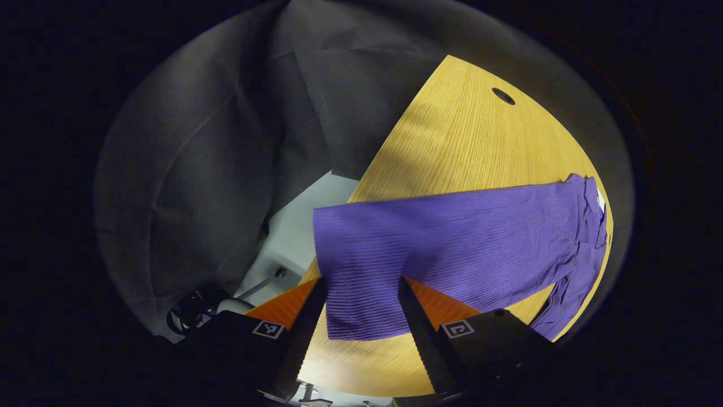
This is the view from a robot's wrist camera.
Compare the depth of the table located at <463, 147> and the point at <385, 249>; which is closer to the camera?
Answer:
Pretty sure it's the point at <385, 249>.
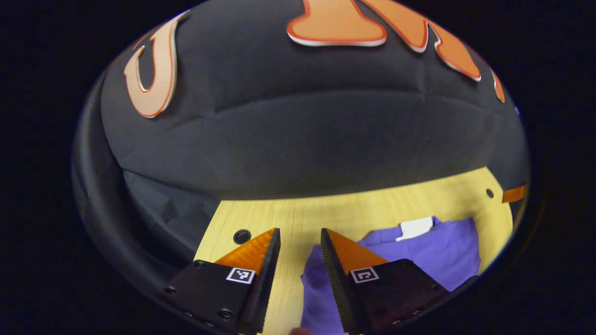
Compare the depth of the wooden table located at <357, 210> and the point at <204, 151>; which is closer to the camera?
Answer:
Pretty sure it's the point at <204, 151>.
